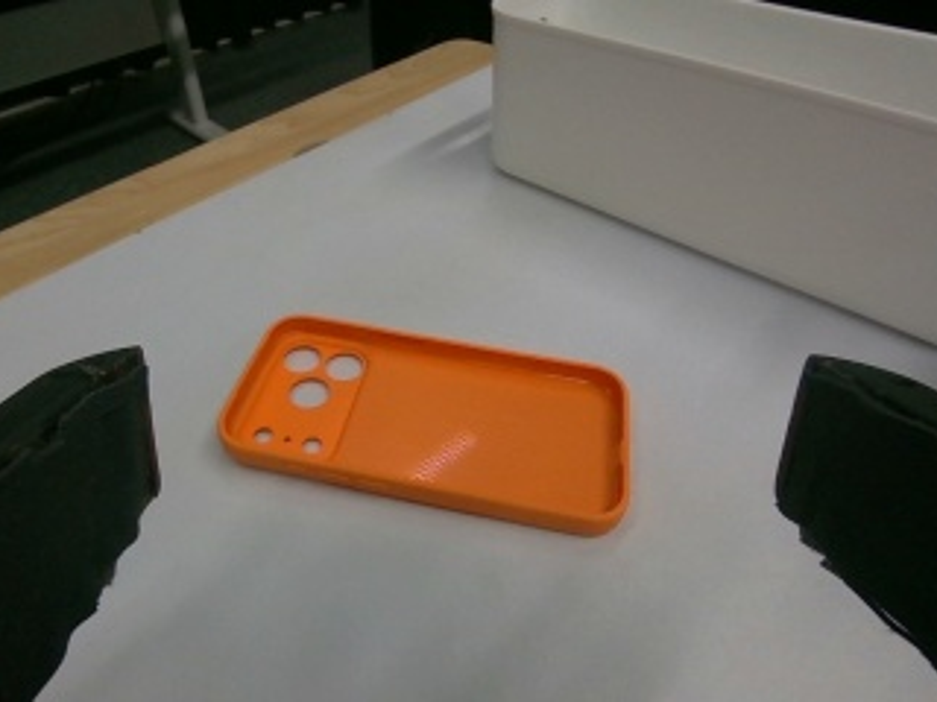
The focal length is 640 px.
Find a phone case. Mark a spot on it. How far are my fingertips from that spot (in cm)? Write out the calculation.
Where the fingertips would meet: at (461, 394), depth ≈ 11.4 cm
Phone case: at (431, 419), depth ≈ 25.5 cm
Forward = object depth - fingertip depth = 25.5 - 11.4 = 14.1 cm
Right of the fingertips ≈ 0.0 cm
Down from the fingertips ≈ 2.0 cm
Distance = sqrt(forward^2 + right^2 + down^2) = sqrt(14.1^2 + 0.0^2 + 2.0^2) = 14.2 cm
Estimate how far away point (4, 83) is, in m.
1.439
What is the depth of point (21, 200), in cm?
158.0
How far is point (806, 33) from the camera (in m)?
0.318
